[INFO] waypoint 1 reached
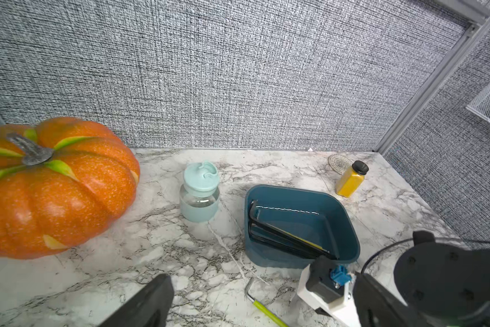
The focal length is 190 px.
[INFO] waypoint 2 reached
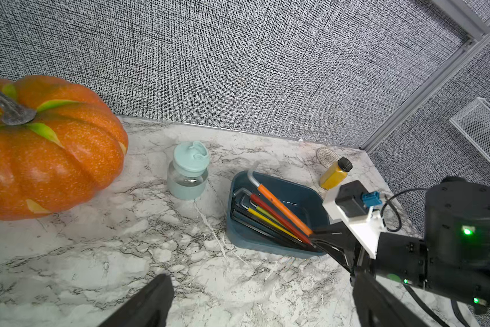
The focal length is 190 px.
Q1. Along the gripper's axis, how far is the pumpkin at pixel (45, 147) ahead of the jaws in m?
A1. 0.173

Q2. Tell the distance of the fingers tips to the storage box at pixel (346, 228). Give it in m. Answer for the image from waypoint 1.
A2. 0.396

